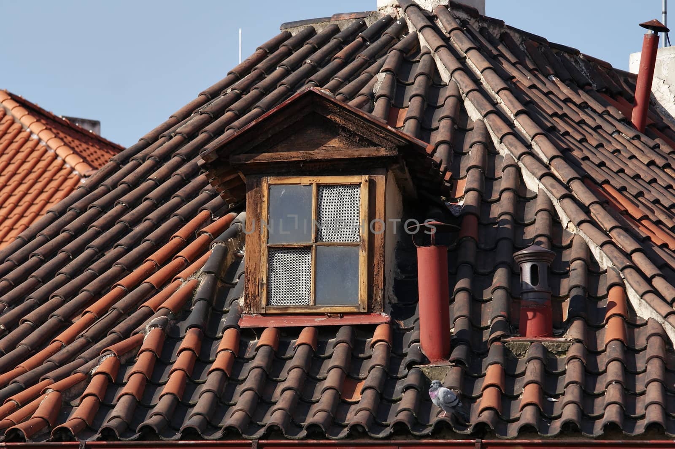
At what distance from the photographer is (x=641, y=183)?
1920 centimetres

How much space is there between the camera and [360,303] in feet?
48.2

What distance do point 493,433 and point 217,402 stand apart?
200 cm

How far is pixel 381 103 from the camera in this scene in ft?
57.9

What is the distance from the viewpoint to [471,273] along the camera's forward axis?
49.1ft

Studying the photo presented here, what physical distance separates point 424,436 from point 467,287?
6.77ft

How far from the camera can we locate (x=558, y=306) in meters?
14.4

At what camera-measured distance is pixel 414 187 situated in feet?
52.4

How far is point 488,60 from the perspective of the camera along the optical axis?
19125mm

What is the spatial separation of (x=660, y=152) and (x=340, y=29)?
142 inches

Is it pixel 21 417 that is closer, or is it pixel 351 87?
pixel 21 417

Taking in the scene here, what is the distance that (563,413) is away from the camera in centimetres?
1252

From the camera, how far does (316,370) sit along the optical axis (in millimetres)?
14172

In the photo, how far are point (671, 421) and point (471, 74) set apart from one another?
6.60m

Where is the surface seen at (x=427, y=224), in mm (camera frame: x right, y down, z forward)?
(612, 0, 14469)

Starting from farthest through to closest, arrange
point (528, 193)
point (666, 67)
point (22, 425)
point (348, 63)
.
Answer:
1. point (666, 67)
2. point (348, 63)
3. point (528, 193)
4. point (22, 425)

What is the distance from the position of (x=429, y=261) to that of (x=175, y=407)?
1941 mm

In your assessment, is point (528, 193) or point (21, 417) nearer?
point (21, 417)

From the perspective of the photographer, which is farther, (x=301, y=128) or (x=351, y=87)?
(x=351, y=87)

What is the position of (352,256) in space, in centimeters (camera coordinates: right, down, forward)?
(10, 22, 1486)

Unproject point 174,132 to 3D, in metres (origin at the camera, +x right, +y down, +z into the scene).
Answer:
(-1.54, -0.87, 20.25)

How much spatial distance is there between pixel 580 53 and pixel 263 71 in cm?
504

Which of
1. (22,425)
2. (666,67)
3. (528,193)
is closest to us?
(22,425)
